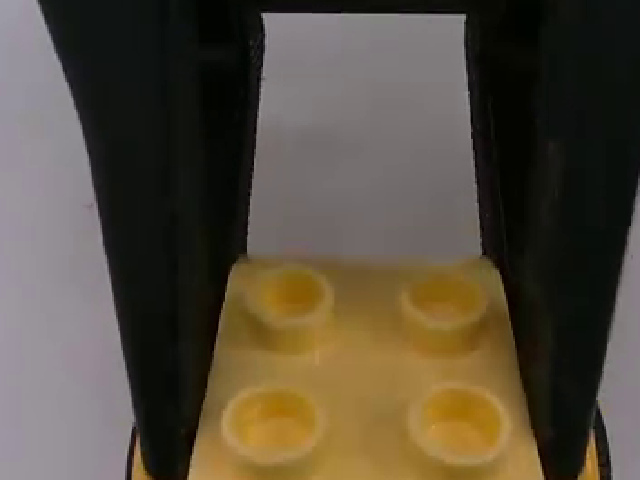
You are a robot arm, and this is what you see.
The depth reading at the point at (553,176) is 0.063 m.
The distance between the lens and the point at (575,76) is 0.061 m.
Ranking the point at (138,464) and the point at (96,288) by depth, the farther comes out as the point at (96,288).
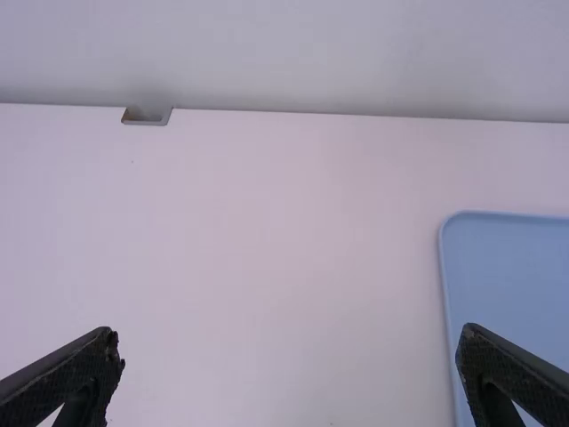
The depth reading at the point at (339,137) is 0.426 m.
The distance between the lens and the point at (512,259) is 0.338 m.
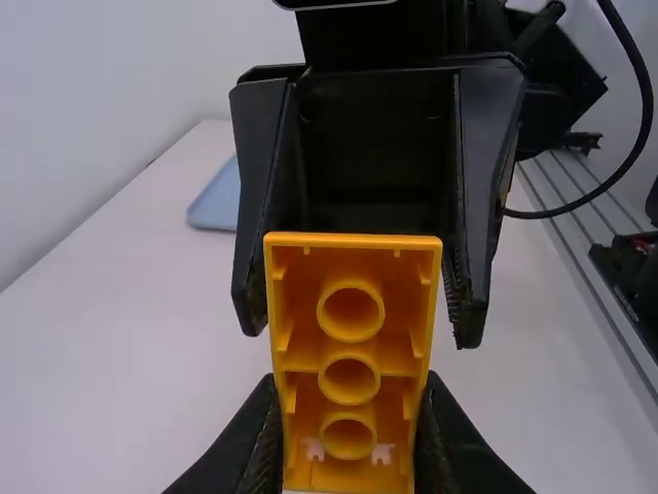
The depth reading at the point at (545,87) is 0.209 m.
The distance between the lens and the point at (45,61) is 0.503 m.
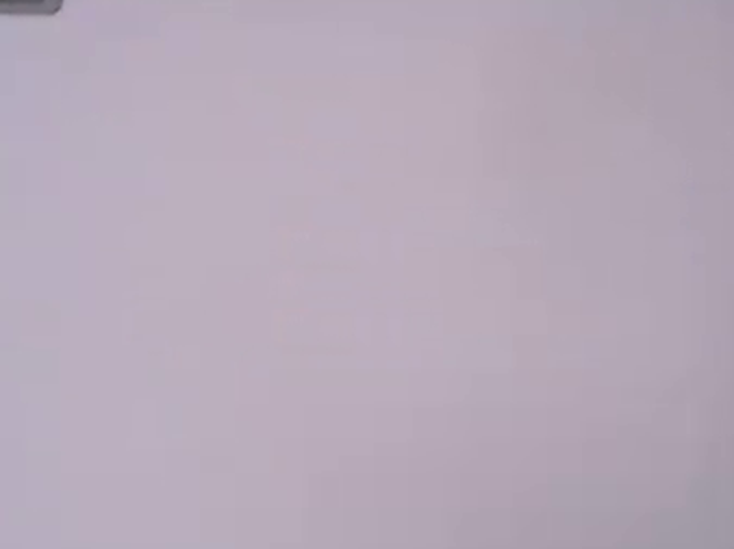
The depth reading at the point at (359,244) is 0.343 m.
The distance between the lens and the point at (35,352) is 0.336 m.
